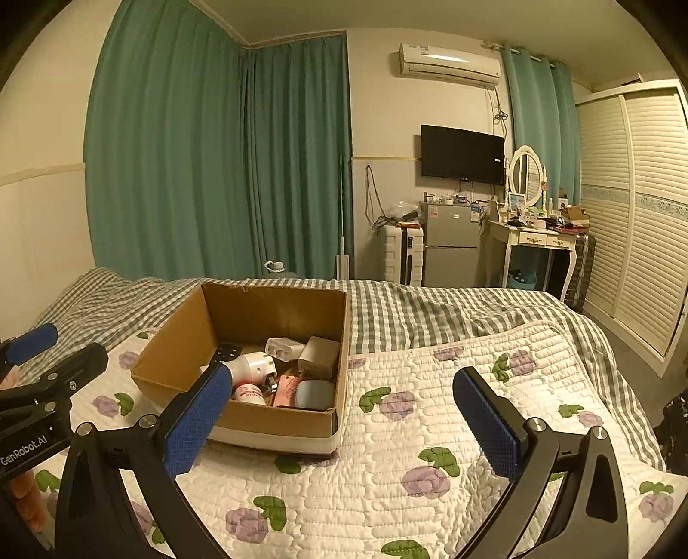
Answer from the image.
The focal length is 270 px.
Looking at this photo, what's the depth of pixel (425,90) (feet)?
5.6
Quick one: depth of the fridge (feet)? Not visible? Then just say skip.
5.8
Where in the image do you see a dressing table, and how far from the camera (in feet)? Not visible? Then just say skip.
(533,240), 5.1 feet
camera distance: pixel (555,264) less than pixel (402,351)? Yes or no?
no
Is the floral white quilt located at (429,430) nearer the camera than pixel (124,296) is? Yes or no? Not visible? Then just say skip.
yes
